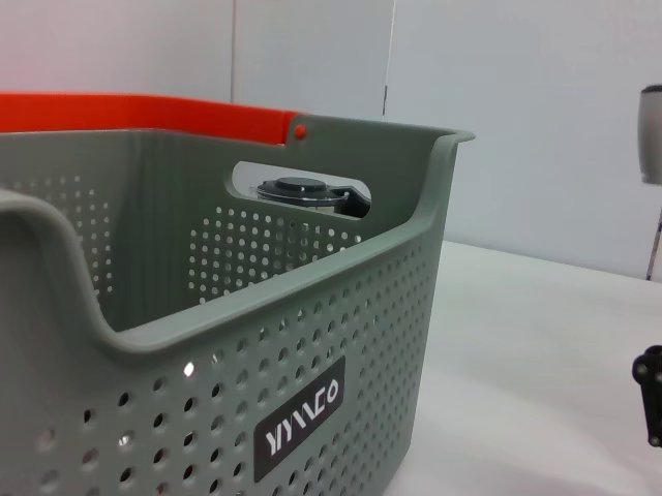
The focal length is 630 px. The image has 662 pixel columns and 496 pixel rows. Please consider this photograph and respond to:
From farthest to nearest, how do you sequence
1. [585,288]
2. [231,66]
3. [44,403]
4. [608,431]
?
[585,288], [231,66], [608,431], [44,403]

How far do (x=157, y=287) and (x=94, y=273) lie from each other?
0.05 meters

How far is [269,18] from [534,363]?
1.367 feet

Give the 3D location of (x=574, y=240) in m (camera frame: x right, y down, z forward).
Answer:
(0.329, -0.016, 0.835)

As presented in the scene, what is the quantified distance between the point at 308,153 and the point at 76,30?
189 mm

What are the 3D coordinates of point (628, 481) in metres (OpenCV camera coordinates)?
(0.181, 0.137, 0.378)

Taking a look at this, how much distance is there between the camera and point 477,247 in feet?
2.95

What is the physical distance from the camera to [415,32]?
890 mm

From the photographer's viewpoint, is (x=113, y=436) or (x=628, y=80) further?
(x=628, y=80)

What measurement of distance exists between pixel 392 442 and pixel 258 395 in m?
0.15

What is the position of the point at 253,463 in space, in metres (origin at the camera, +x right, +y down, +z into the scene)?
(-0.022, 0.067, 0.199)

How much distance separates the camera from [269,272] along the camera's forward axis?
1.447 feet

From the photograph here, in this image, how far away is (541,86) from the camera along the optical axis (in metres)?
0.82

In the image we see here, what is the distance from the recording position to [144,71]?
50.3 centimetres

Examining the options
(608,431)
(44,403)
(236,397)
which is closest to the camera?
(44,403)

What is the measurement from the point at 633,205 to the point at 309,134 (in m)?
0.55

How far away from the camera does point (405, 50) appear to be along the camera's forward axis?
902 mm

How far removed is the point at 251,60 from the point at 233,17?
0.05 metres

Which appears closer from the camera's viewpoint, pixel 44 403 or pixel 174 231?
pixel 44 403

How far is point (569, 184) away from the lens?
2.708 feet

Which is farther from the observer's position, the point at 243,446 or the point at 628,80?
the point at 628,80

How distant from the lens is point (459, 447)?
15.70 inches

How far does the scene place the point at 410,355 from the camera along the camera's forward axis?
32.5 cm
